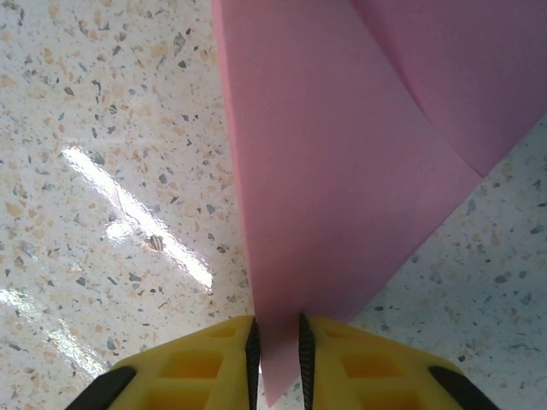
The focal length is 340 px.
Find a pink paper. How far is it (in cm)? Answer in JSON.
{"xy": [350, 175], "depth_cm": 9.2}
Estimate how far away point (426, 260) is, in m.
0.097
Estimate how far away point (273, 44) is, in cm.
8.6
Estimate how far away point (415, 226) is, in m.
0.095
